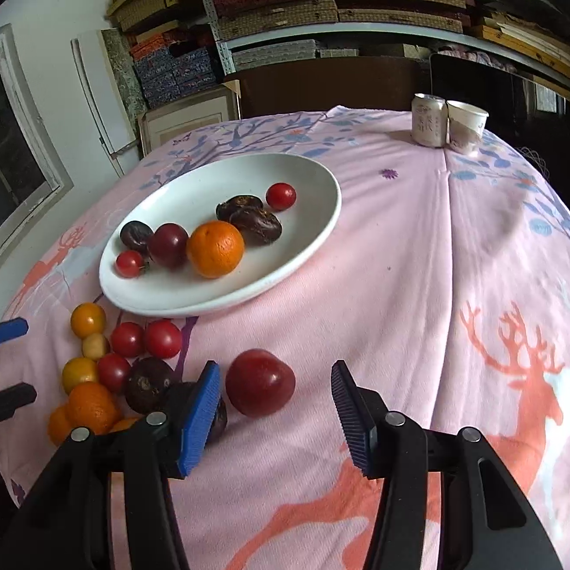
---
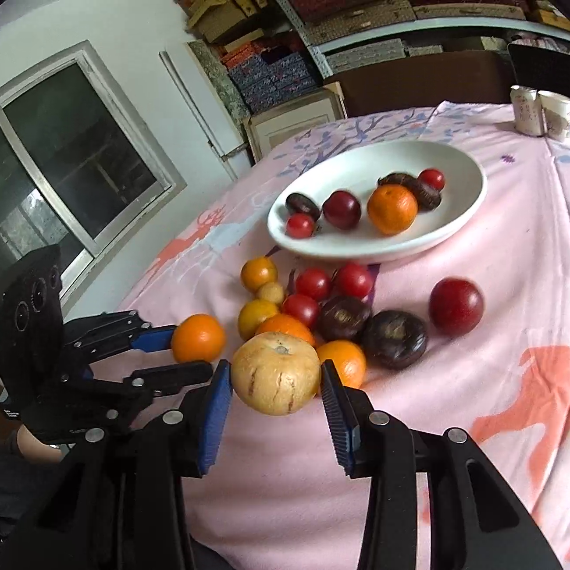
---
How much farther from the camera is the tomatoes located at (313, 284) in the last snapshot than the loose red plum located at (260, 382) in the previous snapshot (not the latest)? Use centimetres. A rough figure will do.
9 centimeters
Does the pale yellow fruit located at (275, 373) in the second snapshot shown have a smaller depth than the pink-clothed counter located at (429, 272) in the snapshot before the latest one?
yes
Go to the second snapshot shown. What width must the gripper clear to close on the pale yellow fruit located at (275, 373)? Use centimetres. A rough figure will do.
4 centimeters
